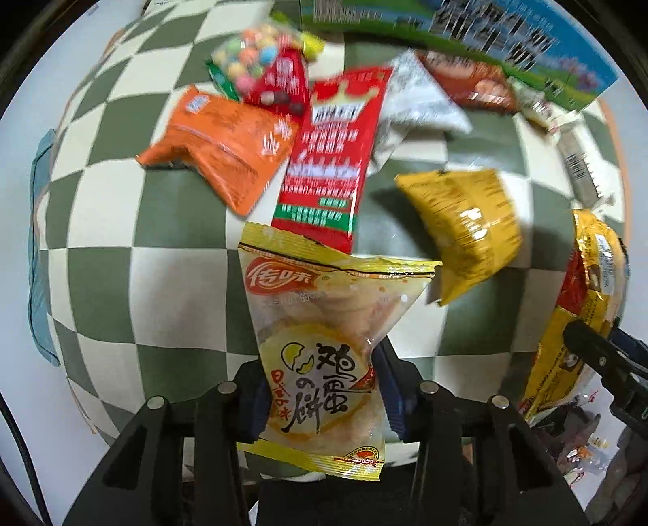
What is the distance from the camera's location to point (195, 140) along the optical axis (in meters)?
0.162

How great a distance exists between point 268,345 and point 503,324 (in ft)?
0.687

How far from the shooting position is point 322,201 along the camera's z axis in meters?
0.170

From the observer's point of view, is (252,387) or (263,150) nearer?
(252,387)

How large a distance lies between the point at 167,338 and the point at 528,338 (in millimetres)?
345

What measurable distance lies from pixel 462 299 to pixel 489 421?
14.5cm

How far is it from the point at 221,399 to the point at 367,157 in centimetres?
16.4

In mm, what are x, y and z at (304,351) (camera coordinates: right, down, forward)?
(-8, 28, 91)

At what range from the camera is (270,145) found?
0.173m

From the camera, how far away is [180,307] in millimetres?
182

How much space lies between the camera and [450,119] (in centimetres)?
15.5

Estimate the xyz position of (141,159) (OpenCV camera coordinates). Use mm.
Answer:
(-167, -107, 163)

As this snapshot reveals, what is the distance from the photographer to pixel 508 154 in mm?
169

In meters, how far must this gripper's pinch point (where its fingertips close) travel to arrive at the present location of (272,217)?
0.105

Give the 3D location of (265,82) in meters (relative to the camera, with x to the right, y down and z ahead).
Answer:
(-0.051, -0.165, 0.160)

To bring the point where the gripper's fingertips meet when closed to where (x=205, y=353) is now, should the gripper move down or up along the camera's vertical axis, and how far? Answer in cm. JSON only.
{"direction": "down", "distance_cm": 3.1}

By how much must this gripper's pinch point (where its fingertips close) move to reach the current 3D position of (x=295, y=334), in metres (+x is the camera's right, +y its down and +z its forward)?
(-0.011, -0.013, -0.037)

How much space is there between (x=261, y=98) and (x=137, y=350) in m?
0.261

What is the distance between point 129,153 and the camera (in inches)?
6.48

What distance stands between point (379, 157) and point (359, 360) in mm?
151

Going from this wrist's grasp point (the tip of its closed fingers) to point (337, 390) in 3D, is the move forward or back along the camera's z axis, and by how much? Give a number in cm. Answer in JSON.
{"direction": "back", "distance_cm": 3.9}

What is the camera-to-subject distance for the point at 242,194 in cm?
17.5

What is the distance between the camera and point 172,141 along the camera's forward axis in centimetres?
16.0

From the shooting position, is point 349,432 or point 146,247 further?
point 146,247

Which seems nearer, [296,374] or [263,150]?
[296,374]
